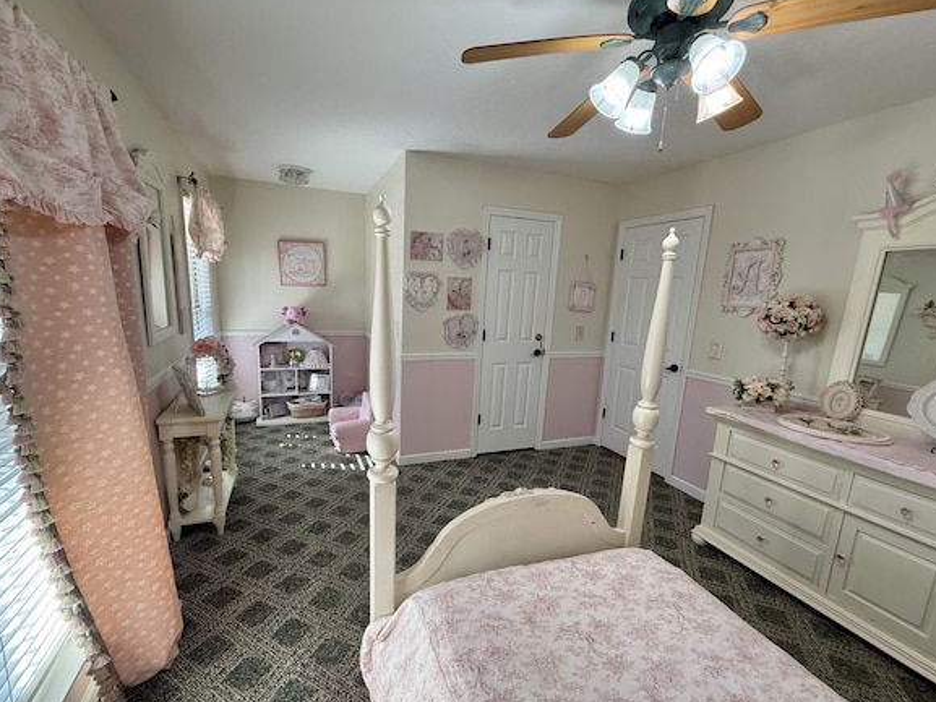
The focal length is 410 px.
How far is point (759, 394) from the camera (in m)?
2.25
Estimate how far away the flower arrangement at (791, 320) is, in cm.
222.3
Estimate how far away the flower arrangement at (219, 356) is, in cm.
257.8
